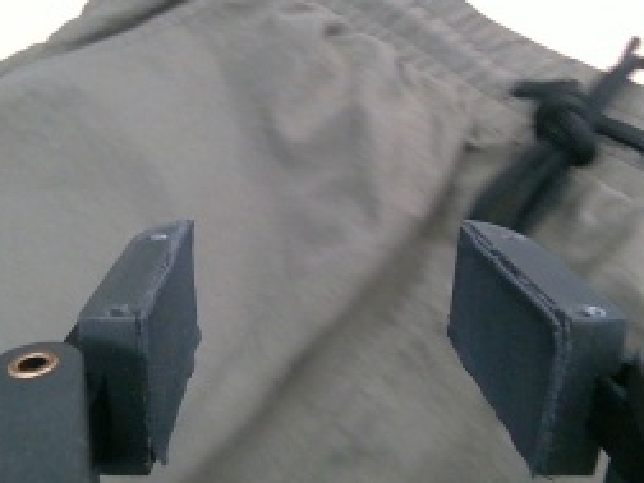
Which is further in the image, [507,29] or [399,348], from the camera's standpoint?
[507,29]

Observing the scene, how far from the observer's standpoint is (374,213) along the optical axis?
209 mm

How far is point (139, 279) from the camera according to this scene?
0.078 meters

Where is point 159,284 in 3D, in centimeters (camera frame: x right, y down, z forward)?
(-2.3, 0.6, 7.8)

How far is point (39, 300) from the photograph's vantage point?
0.195m

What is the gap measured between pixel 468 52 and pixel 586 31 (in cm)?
5.3

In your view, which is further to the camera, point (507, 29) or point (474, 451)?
point (507, 29)

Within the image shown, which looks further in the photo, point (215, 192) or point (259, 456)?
point (215, 192)

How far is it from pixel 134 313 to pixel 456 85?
202 millimetres

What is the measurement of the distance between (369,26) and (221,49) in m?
0.069

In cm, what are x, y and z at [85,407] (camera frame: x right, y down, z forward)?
(-2.6, 1.8, 5.9)

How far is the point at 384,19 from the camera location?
0.258m

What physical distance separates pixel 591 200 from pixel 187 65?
17.6cm

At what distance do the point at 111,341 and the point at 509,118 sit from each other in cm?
19.8

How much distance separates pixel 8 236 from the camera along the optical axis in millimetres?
208

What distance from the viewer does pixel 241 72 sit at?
0.245 m

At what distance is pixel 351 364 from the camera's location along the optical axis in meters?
0.172

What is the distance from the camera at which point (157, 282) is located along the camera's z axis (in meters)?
0.078

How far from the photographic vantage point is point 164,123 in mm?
233

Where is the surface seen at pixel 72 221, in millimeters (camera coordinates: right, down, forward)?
(-98, -8, 210)

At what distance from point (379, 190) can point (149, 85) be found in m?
0.116
